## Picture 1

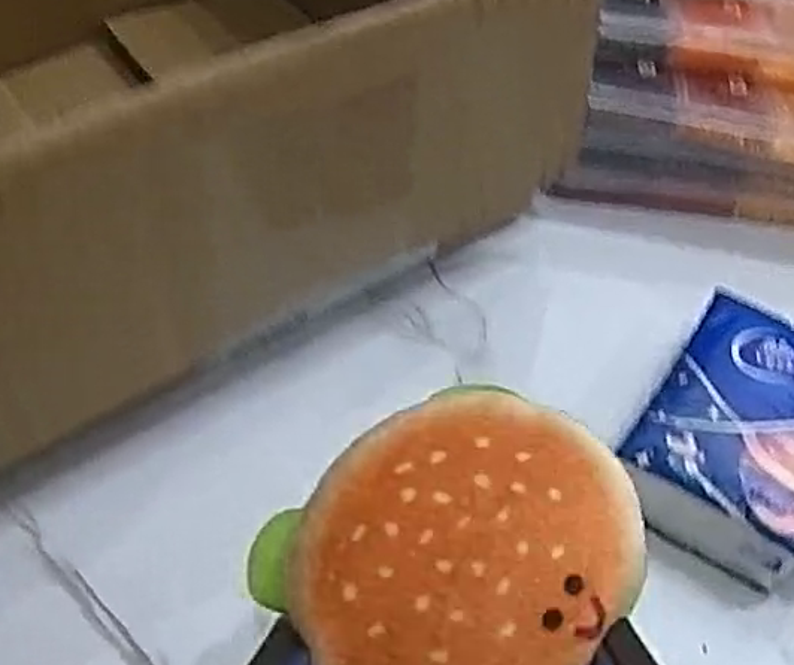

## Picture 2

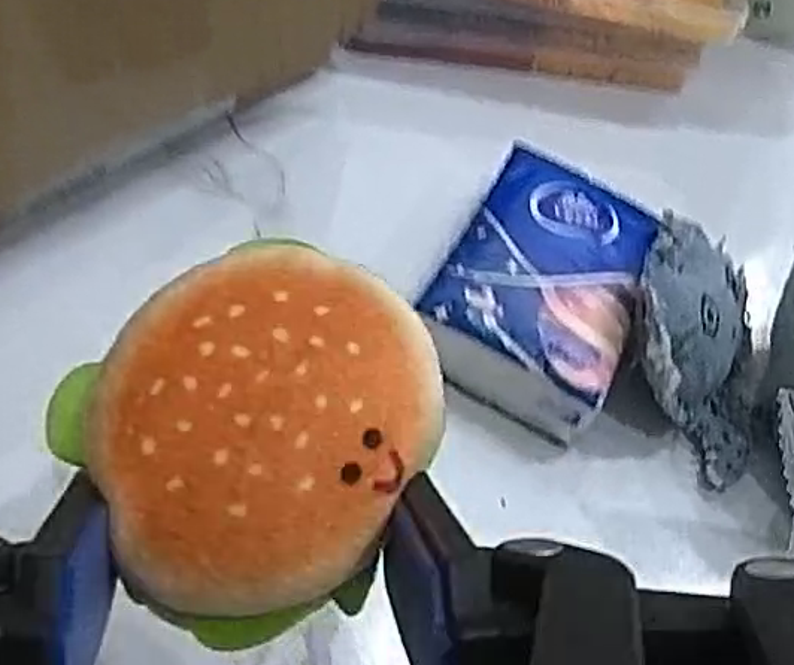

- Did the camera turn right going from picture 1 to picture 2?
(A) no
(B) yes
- (B) yes
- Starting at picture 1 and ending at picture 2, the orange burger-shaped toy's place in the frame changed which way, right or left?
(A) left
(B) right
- (A) left
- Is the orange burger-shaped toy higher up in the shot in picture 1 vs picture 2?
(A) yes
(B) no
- (B) no
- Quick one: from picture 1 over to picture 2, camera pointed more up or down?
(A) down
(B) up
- (A) down
